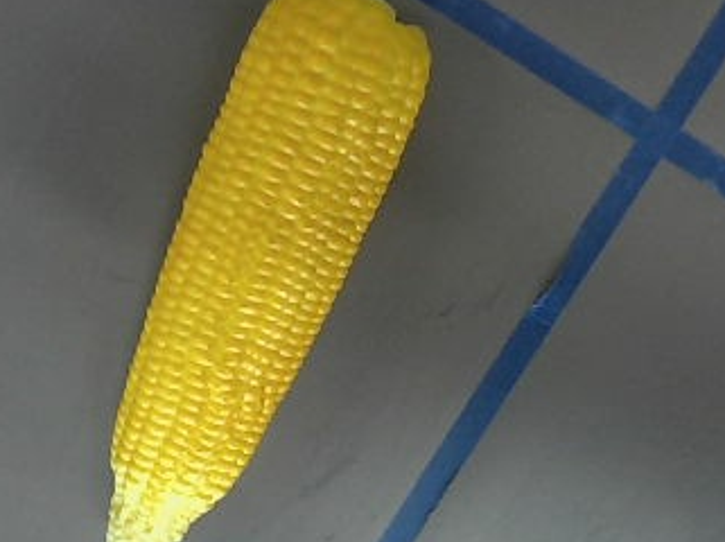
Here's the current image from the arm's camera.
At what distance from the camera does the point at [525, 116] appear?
about 32.4 cm
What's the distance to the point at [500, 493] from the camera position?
about 33.6 cm
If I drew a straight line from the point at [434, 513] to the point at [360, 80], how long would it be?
about 14.3 cm
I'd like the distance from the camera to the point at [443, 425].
about 33.3 cm
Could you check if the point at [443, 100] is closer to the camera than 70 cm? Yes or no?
yes
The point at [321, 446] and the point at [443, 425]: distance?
about 4.0 cm
